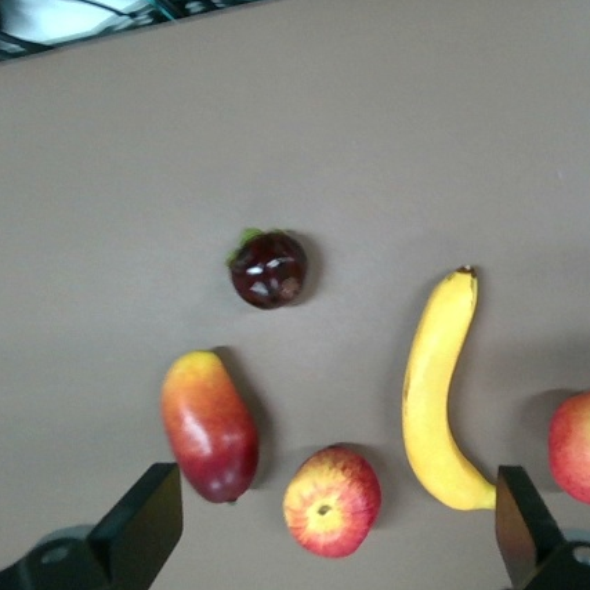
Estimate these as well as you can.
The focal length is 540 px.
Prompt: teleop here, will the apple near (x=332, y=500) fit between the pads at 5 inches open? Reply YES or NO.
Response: YES

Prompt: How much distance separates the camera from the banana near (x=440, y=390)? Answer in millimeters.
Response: 395

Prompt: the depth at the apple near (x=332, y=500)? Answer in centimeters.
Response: 38.1

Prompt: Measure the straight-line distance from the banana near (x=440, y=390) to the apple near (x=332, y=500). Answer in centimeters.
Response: 11.1

